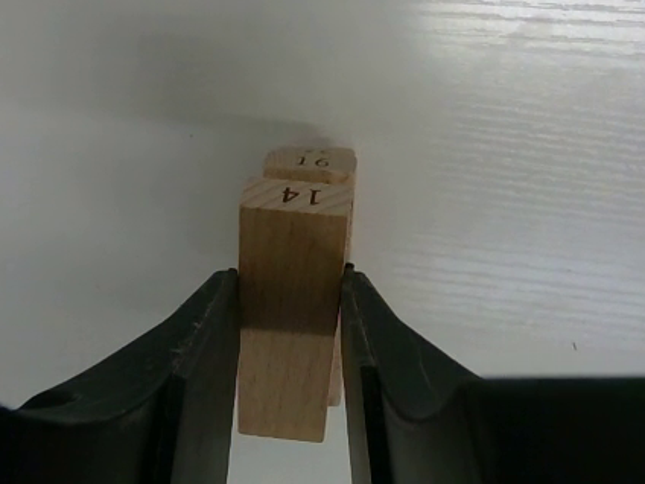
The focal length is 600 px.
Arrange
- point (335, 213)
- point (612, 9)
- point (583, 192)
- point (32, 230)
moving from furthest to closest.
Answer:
point (32, 230)
point (583, 192)
point (612, 9)
point (335, 213)

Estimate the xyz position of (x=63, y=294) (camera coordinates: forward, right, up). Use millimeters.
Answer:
(225, -98, -20)

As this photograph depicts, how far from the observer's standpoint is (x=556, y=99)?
18.0 cm

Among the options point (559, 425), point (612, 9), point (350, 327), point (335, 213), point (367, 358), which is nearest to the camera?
point (559, 425)

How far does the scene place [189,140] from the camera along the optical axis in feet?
0.643

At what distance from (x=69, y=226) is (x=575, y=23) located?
18.0 centimetres

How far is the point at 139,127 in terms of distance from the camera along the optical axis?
7.69 inches

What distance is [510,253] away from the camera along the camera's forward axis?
0.203 m

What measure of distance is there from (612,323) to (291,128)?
0.131m

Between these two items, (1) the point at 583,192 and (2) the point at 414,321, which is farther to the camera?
(2) the point at 414,321

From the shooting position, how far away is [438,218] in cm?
20.0

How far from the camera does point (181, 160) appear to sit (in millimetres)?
199

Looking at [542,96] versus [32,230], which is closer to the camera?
[542,96]

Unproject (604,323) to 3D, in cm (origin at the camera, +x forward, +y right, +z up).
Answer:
(21.1, 9.9, -2.8)

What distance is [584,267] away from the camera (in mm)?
203

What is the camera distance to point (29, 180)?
8.15 inches

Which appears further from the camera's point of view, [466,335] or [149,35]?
[466,335]

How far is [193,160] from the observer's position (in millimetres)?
199

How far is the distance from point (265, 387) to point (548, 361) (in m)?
0.116

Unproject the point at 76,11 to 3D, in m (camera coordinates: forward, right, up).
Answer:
(0.181, -0.077, 0.072)

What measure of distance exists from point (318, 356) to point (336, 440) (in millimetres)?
107

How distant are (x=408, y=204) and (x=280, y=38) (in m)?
0.068
